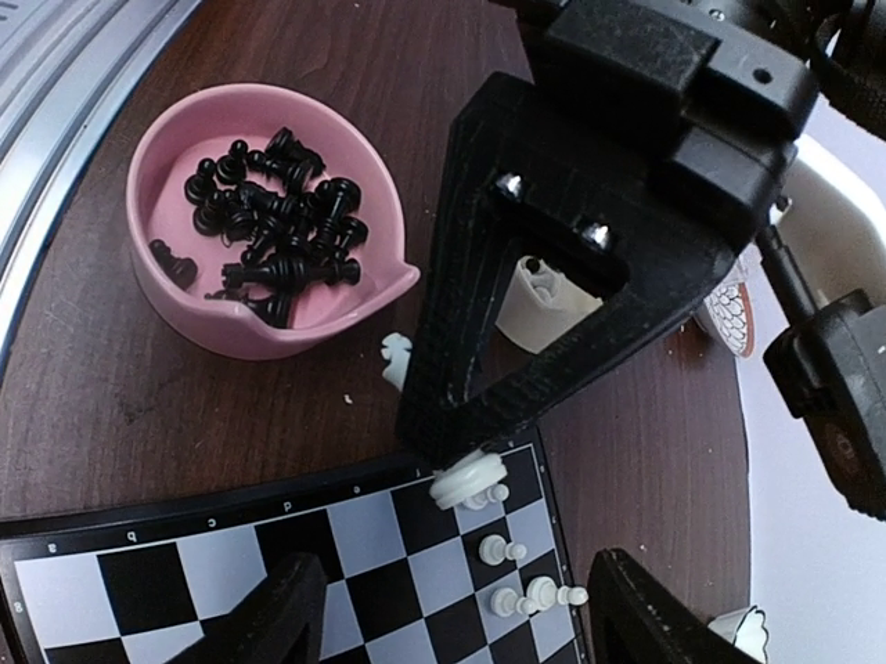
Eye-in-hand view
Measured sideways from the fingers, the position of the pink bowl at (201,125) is 0.117m left.
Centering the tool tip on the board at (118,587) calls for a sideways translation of 0.119m left.
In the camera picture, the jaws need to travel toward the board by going down.
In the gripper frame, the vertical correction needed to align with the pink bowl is 0.100m up.
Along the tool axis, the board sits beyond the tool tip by 0.010m.
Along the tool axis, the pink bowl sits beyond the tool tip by 0.143m.
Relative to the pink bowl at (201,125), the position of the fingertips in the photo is lower.
